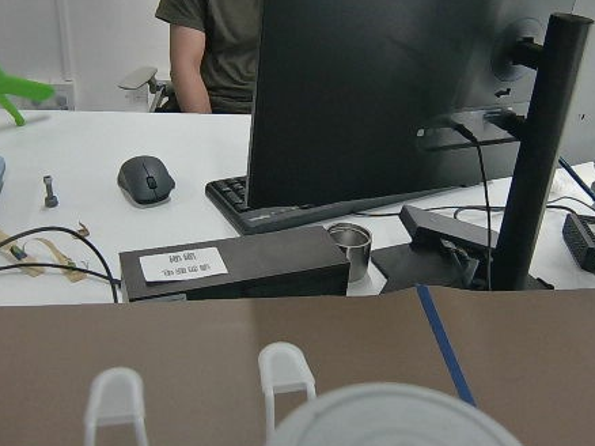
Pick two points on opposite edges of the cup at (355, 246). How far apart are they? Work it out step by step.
Real size ≈ 6.4 cm
Edge pixels: (345, 223), (366, 272)
Apparent size = √((366 − 345)² + (272 − 223)²) = 53 px
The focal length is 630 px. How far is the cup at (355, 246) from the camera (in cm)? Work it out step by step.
Distance = focal length × real size / apparent size = 630 × 6.4 / 53 = 76.1 cm
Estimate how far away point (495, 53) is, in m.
0.617
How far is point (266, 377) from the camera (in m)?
0.245
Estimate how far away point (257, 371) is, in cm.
46.2
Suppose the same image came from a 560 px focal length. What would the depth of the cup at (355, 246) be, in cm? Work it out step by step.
Distance = focal length × real size / apparent size = 560 × 6.4 / 53 = 67.6 cm
